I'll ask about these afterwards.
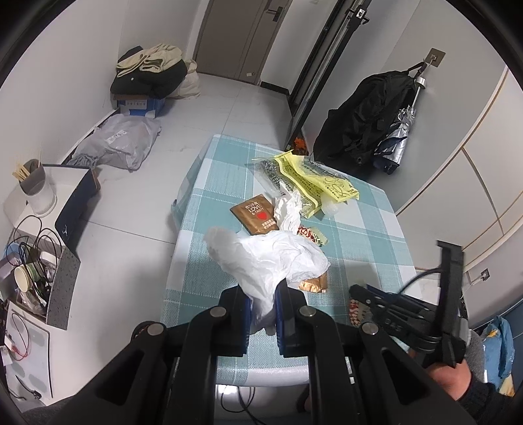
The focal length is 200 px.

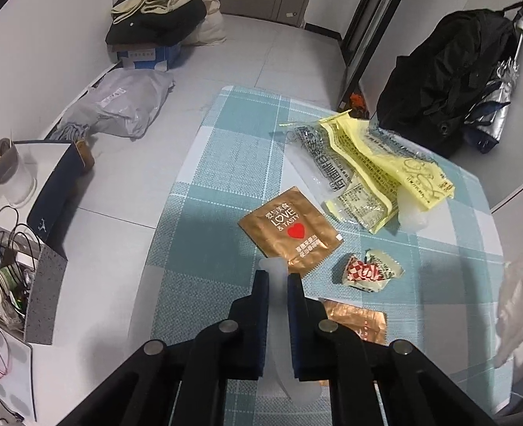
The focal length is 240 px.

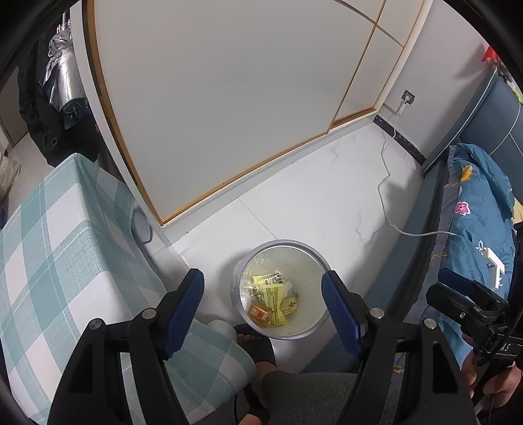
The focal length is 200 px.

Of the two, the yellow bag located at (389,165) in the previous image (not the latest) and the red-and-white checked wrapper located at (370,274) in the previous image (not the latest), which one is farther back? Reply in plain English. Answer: The more distant is the yellow bag.
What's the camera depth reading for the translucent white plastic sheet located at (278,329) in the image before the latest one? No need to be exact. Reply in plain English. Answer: It's 11 cm away.
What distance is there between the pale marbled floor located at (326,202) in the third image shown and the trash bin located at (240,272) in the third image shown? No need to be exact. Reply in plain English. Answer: Close to 52 cm.
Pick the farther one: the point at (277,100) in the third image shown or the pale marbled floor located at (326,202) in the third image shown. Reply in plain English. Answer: The more distant is the pale marbled floor located at (326,202) in the third image shown.
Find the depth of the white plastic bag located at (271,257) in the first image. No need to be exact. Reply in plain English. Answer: Maybe 11 cm.
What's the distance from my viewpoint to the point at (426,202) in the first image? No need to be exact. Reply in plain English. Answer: It's roughly 45 cm from the lens.
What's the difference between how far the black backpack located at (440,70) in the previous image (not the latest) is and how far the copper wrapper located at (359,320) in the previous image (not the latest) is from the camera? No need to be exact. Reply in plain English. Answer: Around 15 cm deeper.
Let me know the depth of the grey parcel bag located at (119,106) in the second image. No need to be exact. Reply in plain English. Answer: About 64 cm.
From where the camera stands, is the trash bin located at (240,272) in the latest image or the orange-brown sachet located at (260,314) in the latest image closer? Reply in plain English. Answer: The trash bin is nearer.
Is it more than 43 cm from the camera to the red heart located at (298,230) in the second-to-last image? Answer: No
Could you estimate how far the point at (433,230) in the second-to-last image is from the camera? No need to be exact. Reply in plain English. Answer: 21 cm.
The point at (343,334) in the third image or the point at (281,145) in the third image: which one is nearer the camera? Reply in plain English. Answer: It looks like the point at (343,334) in the third image is nearer.
